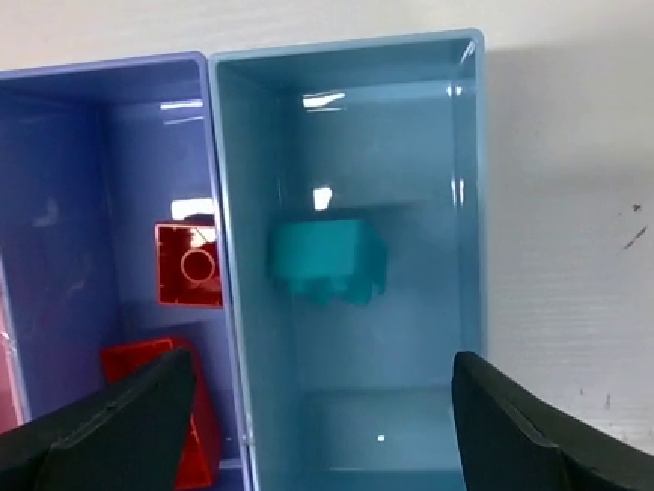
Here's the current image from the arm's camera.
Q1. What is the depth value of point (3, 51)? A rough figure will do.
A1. 25 centimetres

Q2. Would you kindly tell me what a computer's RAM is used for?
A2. Temporarily storing data in use

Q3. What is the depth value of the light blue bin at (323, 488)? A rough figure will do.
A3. 24 centimetres

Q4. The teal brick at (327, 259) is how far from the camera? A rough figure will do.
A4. 20 centimetres

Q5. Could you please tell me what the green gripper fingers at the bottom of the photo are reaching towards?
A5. The gripper fingers are black, not green.

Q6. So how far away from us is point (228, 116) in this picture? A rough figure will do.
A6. 17 centimetres

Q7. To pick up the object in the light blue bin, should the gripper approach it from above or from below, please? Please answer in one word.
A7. Above

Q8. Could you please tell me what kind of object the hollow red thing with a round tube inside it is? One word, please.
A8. Brick

